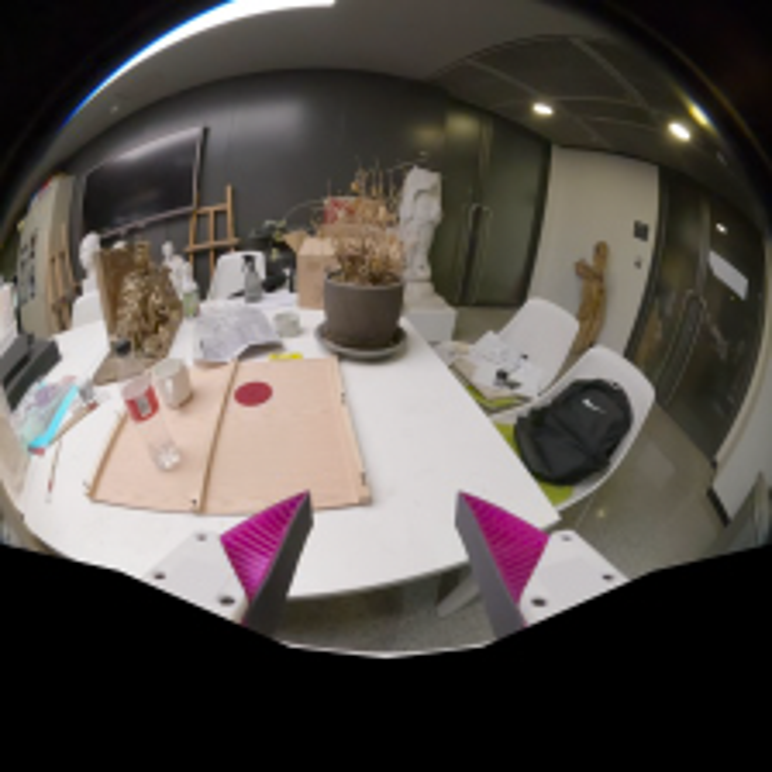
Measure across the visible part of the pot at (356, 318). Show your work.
True size ≈ 19.4 cm
Edges: (325, 311), (397, 318)
Size in pixels = √((397 - 325)² + (318 - 311)²) = 72 px
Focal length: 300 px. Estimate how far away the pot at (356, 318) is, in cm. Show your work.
Distance from the camera = focal length × true size / size in pixels = 300 × 19.4 / 72 = 80.8 cm
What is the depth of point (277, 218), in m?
2.206
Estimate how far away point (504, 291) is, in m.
3.661
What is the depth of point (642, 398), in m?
0.769
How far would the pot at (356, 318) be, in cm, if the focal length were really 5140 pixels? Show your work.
Distance from the camera = focal length × true size / size in pixels = 5140 × 19.4 / 72 = 1384.9 cm
